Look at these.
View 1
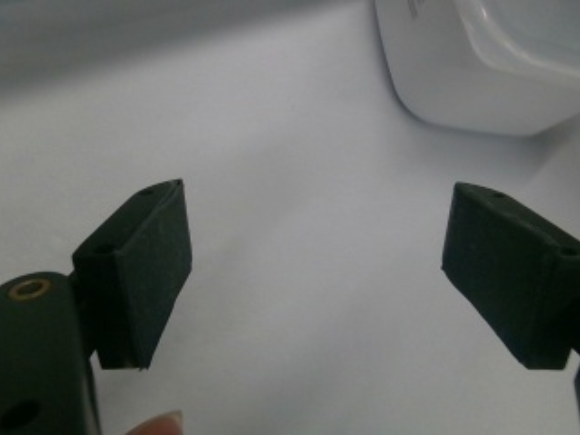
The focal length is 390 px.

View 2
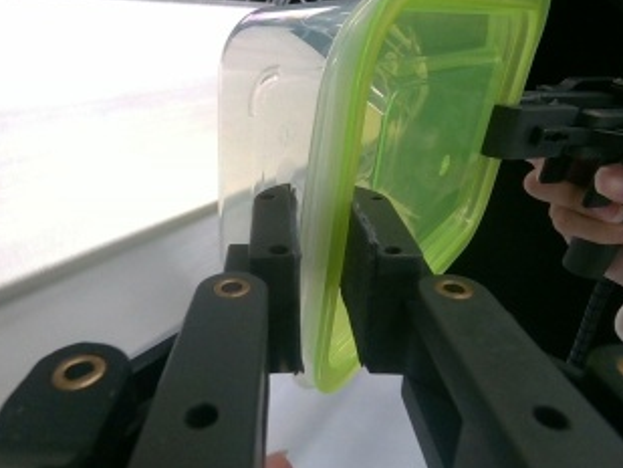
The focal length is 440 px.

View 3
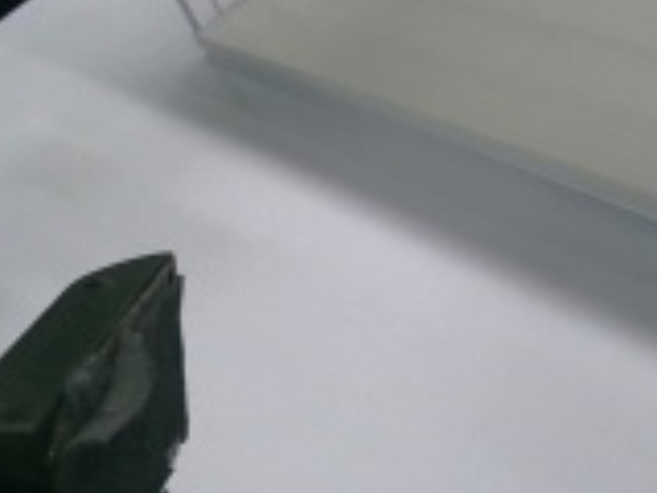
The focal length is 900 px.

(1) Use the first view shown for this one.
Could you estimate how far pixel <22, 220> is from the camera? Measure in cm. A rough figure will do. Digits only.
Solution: 13
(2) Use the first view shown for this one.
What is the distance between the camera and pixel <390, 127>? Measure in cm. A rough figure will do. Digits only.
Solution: 21
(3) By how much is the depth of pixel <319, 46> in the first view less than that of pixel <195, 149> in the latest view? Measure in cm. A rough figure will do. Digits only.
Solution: 23
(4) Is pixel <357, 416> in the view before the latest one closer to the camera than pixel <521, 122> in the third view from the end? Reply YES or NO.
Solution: NO
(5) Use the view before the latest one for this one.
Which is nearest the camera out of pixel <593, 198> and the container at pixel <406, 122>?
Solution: container at pixel <406, 122>
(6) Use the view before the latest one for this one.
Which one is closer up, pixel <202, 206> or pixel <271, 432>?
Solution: pixel <271, 432>
